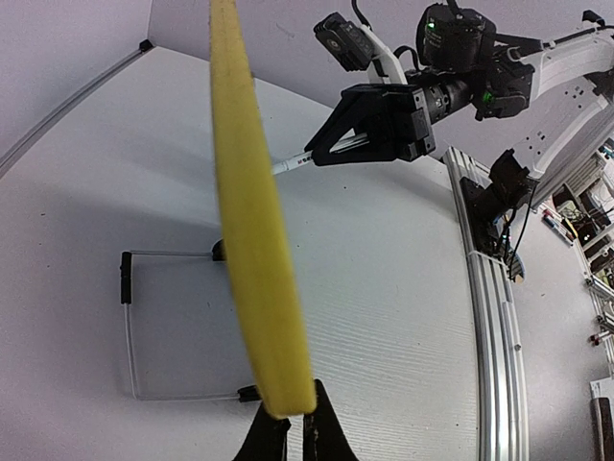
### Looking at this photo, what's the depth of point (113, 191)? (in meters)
0.360 m

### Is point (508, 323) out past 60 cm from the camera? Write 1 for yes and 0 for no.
0

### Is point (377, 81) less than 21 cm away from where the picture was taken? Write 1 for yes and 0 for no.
0

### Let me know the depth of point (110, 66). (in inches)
20.9 in

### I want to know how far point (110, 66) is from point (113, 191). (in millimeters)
359 mm

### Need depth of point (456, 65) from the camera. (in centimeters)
27.2 cm

